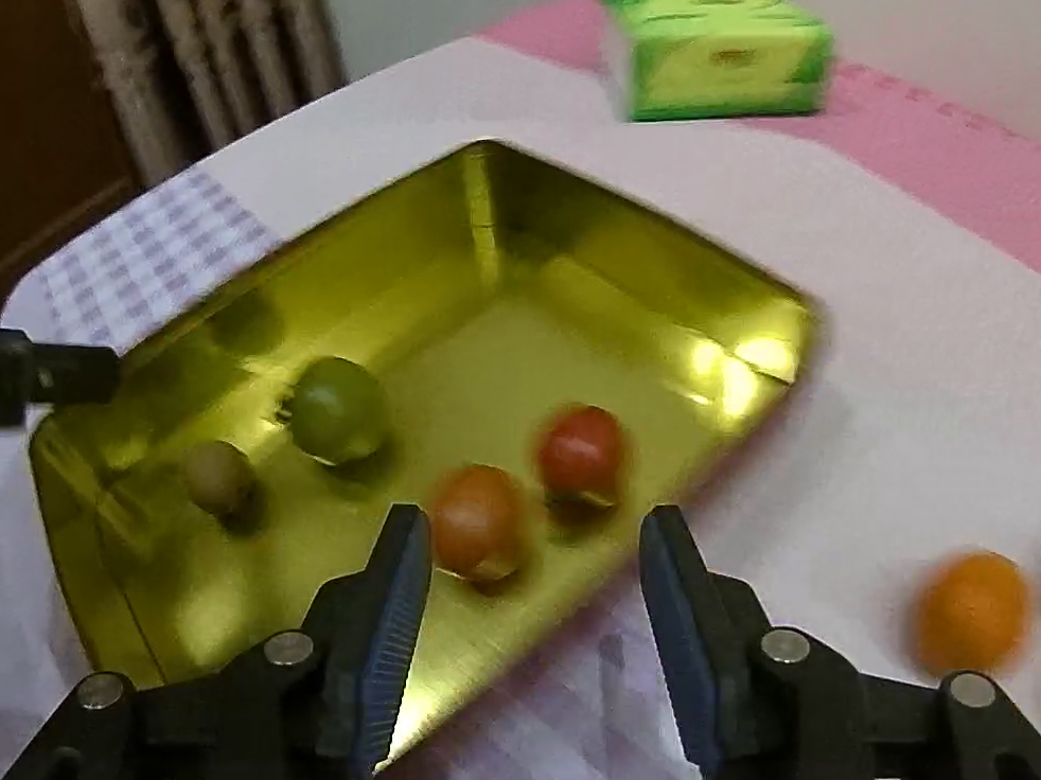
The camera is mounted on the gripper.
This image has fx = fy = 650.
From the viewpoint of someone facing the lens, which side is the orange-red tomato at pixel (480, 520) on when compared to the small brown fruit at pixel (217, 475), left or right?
left
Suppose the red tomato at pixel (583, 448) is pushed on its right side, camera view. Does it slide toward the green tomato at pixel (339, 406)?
yes
